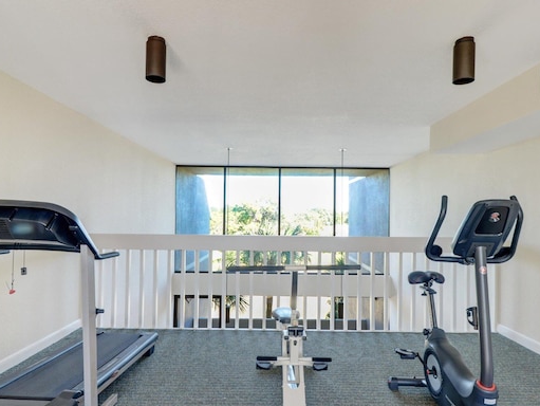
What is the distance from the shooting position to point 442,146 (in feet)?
11.1

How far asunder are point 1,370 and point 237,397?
1.87 m

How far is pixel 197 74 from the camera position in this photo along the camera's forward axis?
2.38 m

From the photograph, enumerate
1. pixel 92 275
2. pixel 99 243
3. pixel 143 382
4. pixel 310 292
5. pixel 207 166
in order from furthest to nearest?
pixel 207 166 → pixel 310 292 → pixel 99 243 → pixel 143 382 → pixel 92 275

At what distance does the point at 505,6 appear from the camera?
5.09 ft

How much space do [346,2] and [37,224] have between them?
1.84 m

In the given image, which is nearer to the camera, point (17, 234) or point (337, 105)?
point (17, 234)

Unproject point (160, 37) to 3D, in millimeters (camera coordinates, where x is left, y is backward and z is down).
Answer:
(642, -1853, -964)

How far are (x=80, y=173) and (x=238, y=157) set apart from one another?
2897mm

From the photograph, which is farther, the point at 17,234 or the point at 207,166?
the point at 207,166

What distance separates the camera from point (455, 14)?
1.61 metres

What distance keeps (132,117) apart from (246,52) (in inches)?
78.2

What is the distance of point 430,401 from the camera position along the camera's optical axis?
2.01 m

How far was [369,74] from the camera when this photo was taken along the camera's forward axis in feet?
7.65

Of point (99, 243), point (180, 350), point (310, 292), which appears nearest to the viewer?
point (180, 350)

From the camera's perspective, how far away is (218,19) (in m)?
1.70

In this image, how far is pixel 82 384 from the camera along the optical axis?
6.39 feet

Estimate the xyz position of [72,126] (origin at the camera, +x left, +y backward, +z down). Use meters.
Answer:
(2.02, -3.22, -0.78)

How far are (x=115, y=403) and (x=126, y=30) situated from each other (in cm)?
228

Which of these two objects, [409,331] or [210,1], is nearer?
[210,1]

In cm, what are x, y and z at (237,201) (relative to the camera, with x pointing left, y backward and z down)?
(76, -722, -3)

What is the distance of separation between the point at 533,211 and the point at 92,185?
4.53 m

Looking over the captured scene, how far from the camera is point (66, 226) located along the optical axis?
1619 mm
